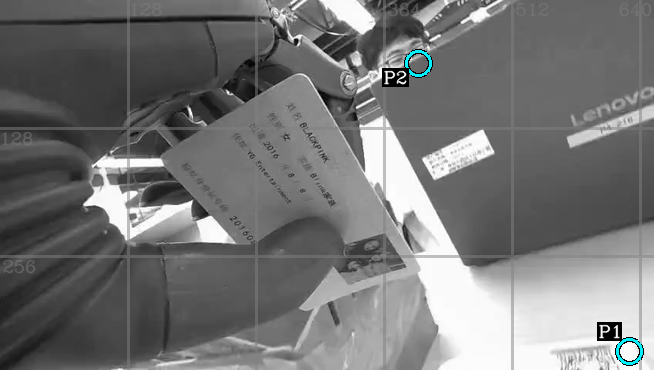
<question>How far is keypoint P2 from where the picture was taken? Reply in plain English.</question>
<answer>Depth: 338 millimeters.</answer>
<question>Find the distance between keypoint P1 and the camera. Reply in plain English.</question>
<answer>Roughly 136 millimeters from the viewpoint.</answer>
